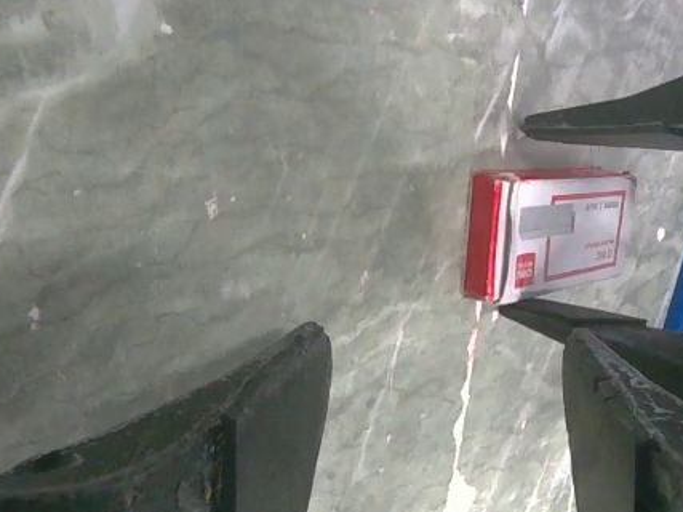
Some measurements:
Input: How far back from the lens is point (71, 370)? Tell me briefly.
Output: The camera sees point (71, 370) at a depth of 14.1 cm.
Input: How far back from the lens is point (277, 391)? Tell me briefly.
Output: The camera sees point (277, 391) at a depth of 11.2 cm.
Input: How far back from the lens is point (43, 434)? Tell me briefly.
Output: The camera sees point (43, 434) at a depth of 14.1 cm.
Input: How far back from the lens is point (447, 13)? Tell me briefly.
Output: The camera sees point (447, 13) at a depth of 18.1 cm.
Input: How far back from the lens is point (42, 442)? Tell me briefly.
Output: The camera sees point (42, 442) at a depth of 14.1 cm.
